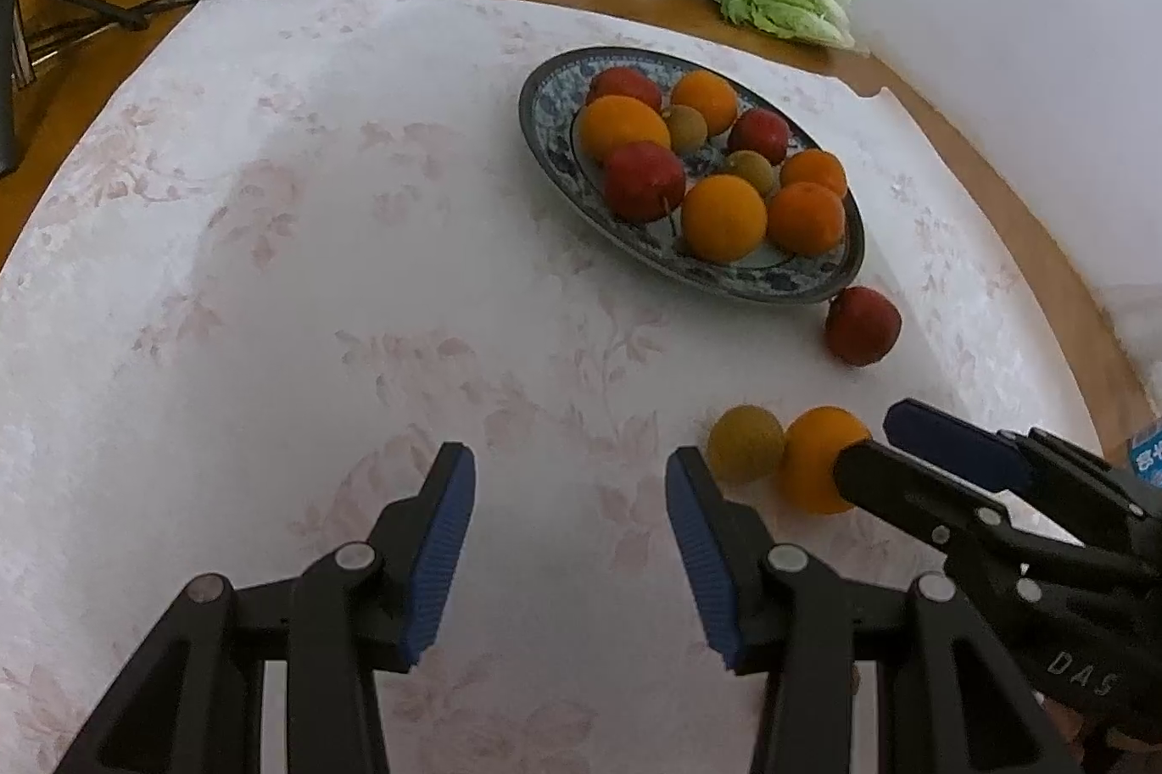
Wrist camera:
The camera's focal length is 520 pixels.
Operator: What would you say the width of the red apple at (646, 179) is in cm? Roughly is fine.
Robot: 3
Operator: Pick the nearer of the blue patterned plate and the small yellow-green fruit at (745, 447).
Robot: small yellow-green fruit
